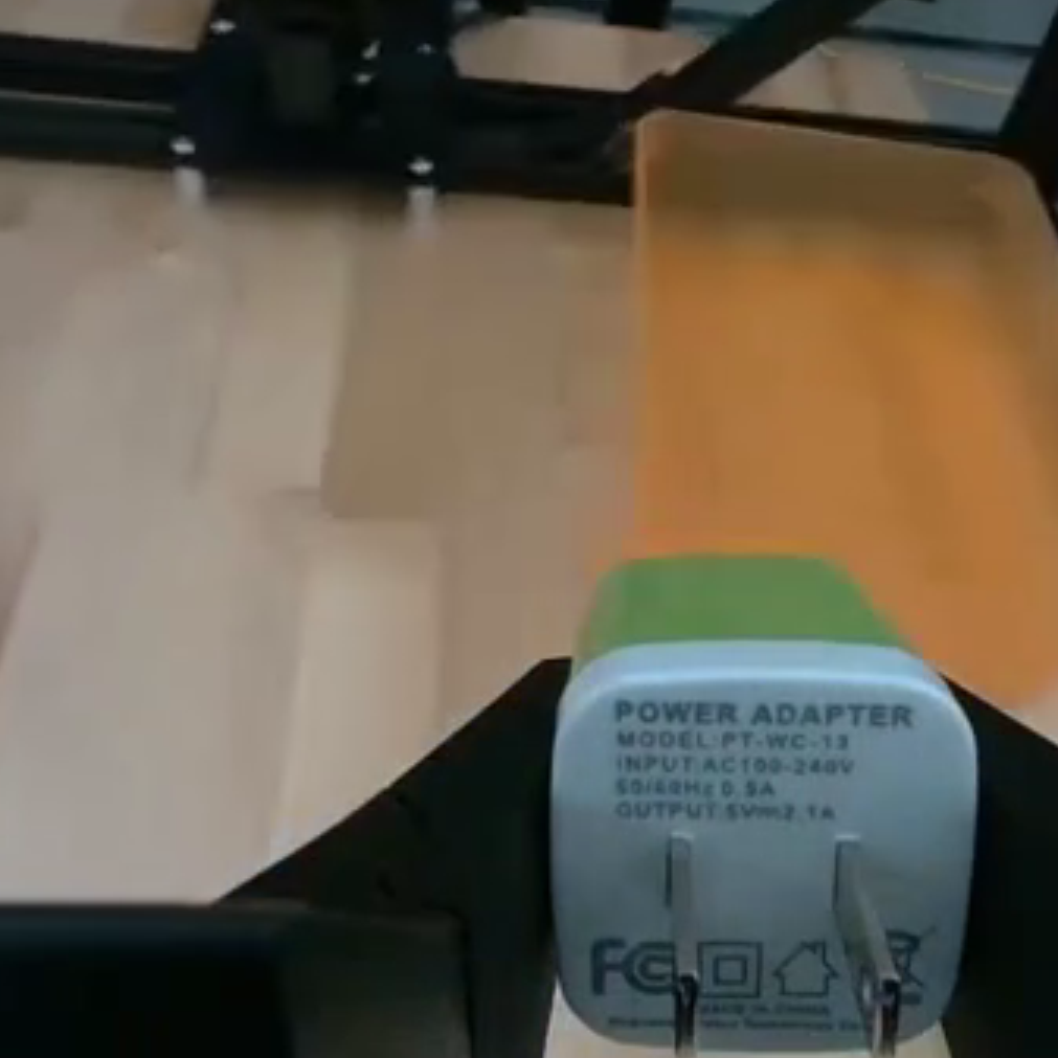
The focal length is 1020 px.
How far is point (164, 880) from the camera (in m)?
0.296
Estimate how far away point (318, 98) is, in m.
0.458
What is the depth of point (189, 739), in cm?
32.2
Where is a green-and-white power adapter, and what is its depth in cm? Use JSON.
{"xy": [764, 751], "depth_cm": 7.7}
